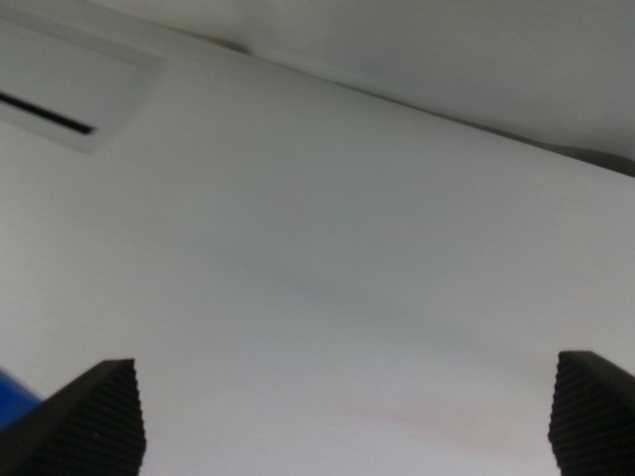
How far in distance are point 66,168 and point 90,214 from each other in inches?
2.34

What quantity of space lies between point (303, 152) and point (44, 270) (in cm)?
24.1

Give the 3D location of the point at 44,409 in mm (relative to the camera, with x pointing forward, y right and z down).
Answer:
(95, -43, 27)

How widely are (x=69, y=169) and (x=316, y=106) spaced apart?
9.23 inches

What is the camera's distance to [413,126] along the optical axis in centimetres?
55.1

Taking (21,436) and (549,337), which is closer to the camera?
(21,436)

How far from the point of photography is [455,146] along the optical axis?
536 millimetres

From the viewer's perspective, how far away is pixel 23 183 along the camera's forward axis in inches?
21.53

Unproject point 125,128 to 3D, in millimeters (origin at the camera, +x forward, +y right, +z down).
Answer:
(572, -182, -103)

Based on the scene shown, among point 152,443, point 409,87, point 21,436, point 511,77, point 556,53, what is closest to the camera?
point 21,436

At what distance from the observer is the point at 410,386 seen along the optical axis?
1.430 ft

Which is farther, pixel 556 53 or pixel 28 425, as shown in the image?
pixel 556 53

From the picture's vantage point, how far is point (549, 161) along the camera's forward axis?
52.0 cm

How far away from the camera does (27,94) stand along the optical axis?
0.60 m

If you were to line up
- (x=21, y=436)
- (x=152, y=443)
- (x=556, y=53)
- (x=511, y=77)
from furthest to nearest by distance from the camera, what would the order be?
(x=511, y=77), (x=556, y=53), (x=152, y=443), (x=21, y=436)

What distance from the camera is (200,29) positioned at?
24.63 inches

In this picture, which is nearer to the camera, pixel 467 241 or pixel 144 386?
pixel 144 386

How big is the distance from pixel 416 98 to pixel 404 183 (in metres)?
0.10

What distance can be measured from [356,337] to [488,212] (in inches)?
6.19

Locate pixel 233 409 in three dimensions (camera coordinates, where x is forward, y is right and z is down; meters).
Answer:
(0.436, -0.061, 0.124)

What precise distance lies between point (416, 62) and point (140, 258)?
291 mm

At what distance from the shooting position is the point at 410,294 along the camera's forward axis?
47.0 cm

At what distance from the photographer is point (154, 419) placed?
0.44 m
